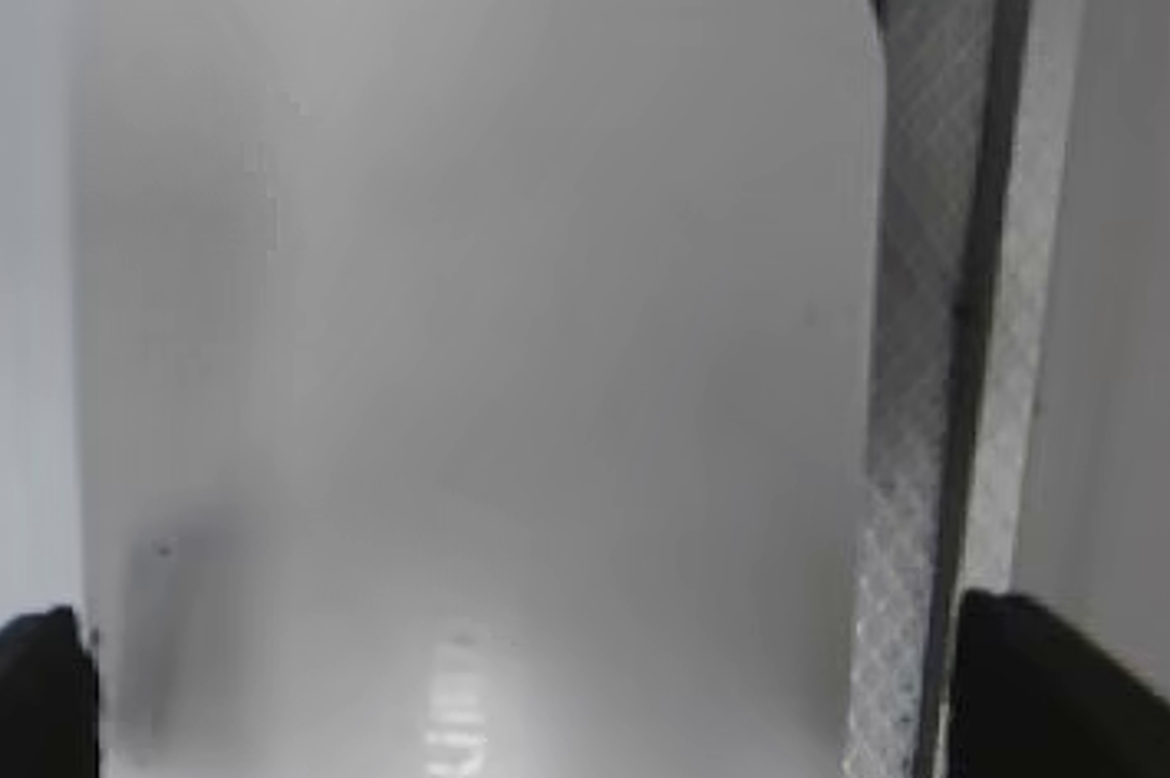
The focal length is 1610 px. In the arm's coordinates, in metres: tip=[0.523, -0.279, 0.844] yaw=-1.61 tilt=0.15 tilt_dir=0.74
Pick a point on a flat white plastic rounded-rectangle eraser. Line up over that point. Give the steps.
Flat white plastic rounded-rectangle eraser: at (472, 469)
Where the gripper would land: (518, 675)
Gap right in the picture ~ -0.004 m
Gap up in the picture ~ 0.017 m
Picture right, in the arm's axes = (cos(yaw), sin(yaw)) = (cos(-1.61), sin(-1.61)) = (-0.039, -0.999)
Picture up, in the arm's axes = (-sin(yaw), cos(yaw)) = (0.999, -0.039)
Move = gap right * picture right + gap up * picture up = -0.004 * (-0.039, -0.999) + 0.017 * (0.999, -0.039) = (0.017, 0.003) m
Goal = tip + move = (0.523, -0.279) + (0.017, 0.003) = (0.540, -0.276) m
Distance to move = sqrt(0.017**2 + 0.003**2) = 0.017 m
Already lined up (within 0.02 m)? 0.017 < 0.02, so yes
